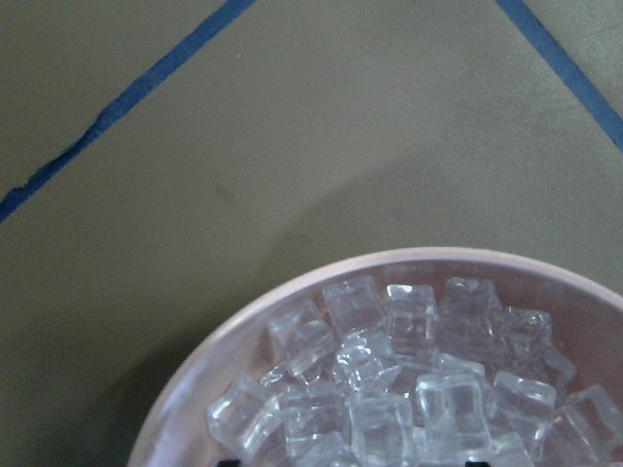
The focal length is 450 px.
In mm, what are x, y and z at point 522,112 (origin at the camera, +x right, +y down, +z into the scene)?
(106, -60, 227)

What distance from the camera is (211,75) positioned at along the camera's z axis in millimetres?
234

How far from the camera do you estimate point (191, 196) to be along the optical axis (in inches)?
9.32

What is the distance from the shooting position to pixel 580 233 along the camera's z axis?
0.23 meters

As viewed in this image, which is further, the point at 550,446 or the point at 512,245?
the point at 512,245

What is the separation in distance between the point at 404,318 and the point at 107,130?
179 mm

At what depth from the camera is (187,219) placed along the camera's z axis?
23.7cm

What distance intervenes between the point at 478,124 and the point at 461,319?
104 millimetres

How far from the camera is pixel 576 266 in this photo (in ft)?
0.75

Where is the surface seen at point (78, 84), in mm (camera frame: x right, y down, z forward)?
(-123, -78, 237)

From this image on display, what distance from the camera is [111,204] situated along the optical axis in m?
0.24

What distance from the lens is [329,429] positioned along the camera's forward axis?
0.18m

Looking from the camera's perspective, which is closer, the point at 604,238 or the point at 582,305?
the point at 582,305

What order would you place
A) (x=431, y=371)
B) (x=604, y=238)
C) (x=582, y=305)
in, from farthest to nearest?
(x=604, y=238) → (x=431, y=371) → (x=582, y=305)

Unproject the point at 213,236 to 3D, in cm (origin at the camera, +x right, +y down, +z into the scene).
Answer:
(-5.2, 0.3, 23.7)

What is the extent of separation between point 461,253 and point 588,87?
0.15 meters

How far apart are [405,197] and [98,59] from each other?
176 millimetres

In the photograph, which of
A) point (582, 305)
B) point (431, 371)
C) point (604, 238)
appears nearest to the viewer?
point (582, 305)

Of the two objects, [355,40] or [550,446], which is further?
[355,40]

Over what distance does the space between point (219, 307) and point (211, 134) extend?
9.1 centimetres

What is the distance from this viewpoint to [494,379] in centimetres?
18.0

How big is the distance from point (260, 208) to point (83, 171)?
3.80 inches

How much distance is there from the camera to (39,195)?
0.788 feet
